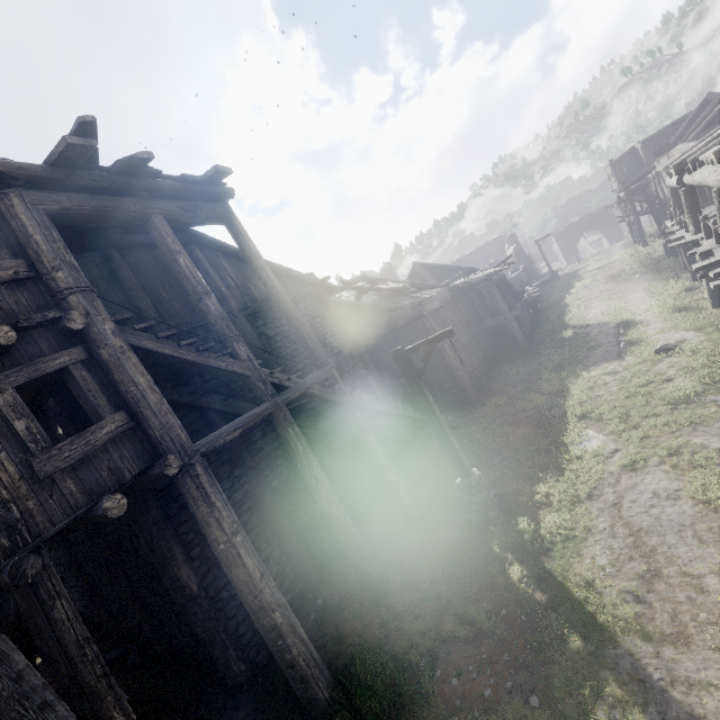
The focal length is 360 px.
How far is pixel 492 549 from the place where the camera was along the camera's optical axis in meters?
7.46

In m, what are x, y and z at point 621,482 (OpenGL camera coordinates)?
(5.55, -2.59, -7.64)

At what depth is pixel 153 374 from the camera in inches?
315

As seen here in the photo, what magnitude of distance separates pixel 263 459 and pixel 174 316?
14.8ft

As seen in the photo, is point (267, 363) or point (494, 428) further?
point (494, 428)

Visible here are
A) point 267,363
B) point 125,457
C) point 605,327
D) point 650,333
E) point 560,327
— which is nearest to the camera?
point 125,457

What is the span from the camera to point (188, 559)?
751 centimetres

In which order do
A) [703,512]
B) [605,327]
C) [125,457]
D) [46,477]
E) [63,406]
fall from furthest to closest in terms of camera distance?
1. [605,327]
2. [63,406]
3. [703,512]
4. [125,457]
5. [46,477]

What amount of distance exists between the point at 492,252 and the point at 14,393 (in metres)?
62.0

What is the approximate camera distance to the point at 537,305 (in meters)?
28.6

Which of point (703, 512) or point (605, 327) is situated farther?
point (605, 327)

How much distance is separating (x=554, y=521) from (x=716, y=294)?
1221 cm

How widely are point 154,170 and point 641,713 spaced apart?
11.4 meters

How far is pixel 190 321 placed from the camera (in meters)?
9.84

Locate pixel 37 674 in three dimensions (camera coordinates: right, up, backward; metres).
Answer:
(-3.46, -3.37, -3.86)

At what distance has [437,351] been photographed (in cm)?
1691

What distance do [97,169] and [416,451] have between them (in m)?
12.8

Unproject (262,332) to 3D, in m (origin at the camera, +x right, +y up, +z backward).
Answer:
(-3.19, 0.90, -11.81)

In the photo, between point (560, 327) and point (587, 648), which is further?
point (560, 327)

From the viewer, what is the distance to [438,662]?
603 centimetres

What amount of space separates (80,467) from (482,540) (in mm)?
7950

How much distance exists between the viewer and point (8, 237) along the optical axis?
573 cm

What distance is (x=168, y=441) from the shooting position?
19.7 feet
